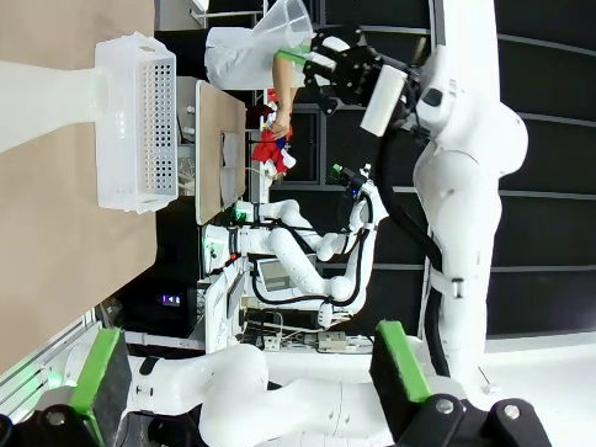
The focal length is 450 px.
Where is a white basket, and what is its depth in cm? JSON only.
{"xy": [134, 134], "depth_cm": 83.0}
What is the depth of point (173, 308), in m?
2.886
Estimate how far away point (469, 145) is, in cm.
50.5
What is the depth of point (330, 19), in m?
4.489
